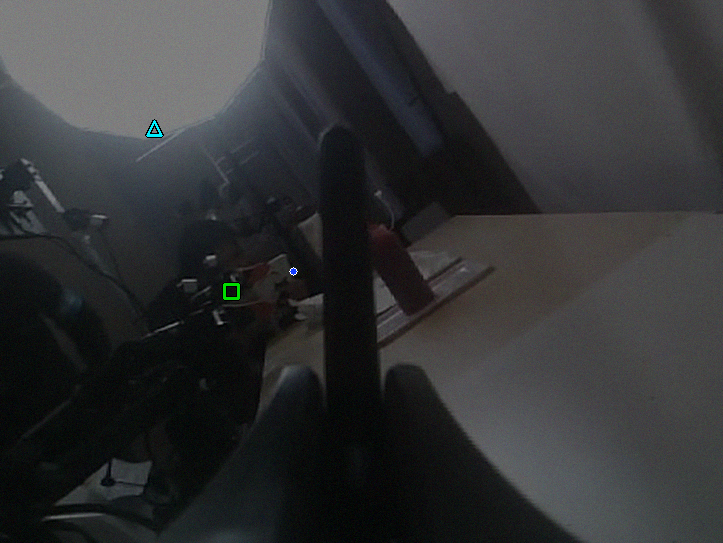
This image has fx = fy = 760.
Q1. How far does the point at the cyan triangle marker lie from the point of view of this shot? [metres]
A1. 2.59 m

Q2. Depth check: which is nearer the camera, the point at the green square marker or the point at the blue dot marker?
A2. the point at the green square marker

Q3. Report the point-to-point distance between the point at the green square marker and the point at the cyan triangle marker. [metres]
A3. 1.02 m

